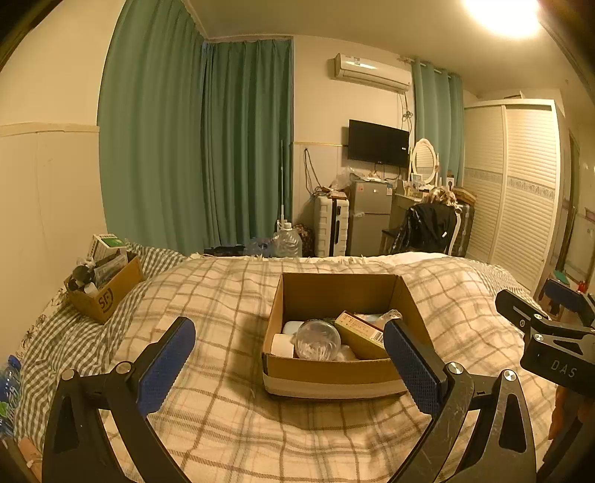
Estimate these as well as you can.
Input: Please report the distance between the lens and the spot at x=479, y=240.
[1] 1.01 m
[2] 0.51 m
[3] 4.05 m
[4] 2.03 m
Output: [4] 2.03 m
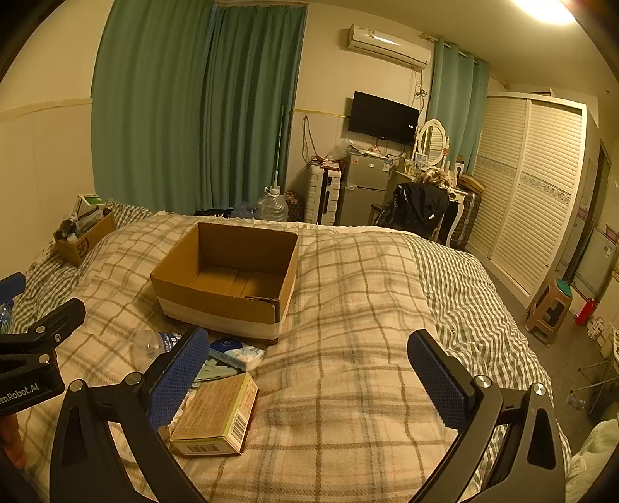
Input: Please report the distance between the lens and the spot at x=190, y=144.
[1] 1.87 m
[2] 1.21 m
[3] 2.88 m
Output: [1] 1.87 m
